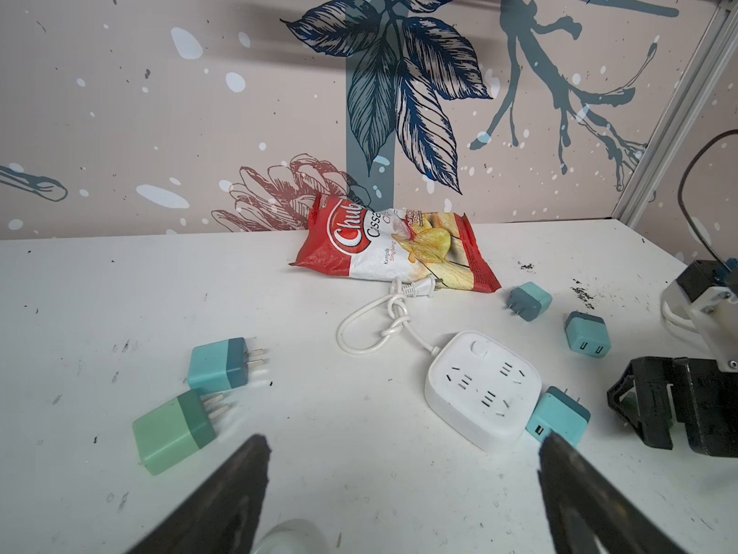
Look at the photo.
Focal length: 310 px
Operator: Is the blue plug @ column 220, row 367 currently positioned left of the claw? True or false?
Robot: True.
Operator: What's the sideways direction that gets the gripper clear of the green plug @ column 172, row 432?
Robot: Right.
